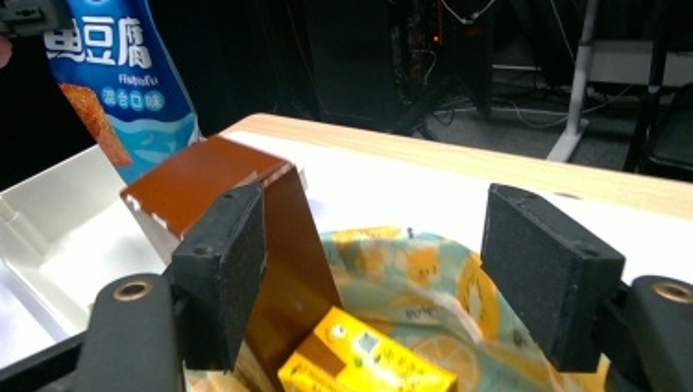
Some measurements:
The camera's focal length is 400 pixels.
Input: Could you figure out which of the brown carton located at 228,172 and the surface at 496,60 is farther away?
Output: surface at 496,60
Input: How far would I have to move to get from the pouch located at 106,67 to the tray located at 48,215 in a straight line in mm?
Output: 244
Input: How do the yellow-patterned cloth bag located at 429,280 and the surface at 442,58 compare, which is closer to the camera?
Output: yellow-patterned cloth bag located at 429,280
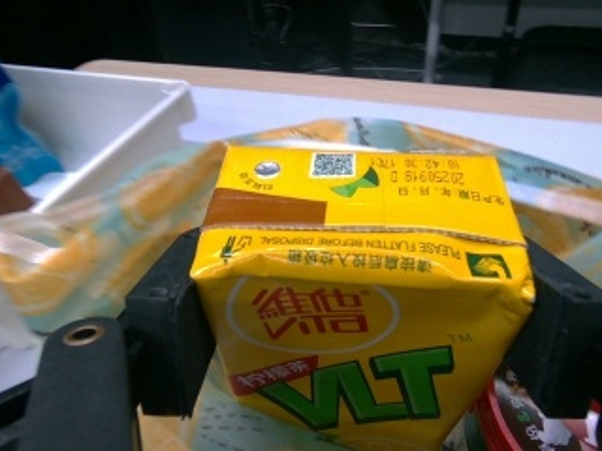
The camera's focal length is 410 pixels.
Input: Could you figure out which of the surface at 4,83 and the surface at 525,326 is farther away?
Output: surface at 4,83
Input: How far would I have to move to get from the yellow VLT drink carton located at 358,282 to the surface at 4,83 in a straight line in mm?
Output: 344
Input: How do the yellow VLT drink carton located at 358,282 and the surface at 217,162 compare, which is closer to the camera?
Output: yellow VLT drink carton located at 358,282
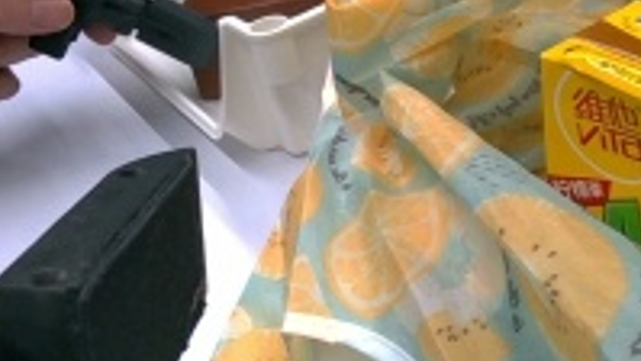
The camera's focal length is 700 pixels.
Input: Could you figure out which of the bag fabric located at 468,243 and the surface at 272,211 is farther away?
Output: surface at 272,211
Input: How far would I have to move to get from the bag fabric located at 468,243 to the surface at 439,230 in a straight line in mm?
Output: 12
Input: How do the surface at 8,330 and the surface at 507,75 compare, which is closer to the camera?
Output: surface at 8,330
